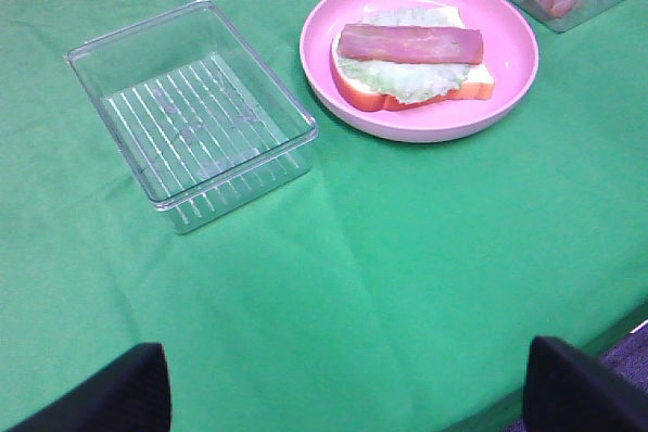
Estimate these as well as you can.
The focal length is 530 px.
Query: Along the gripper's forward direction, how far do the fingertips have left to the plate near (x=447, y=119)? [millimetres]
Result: Around 369 millimeters.
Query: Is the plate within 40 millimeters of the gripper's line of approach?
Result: No.
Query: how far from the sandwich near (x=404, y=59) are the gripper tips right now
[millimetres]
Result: Around 399 millimeters.
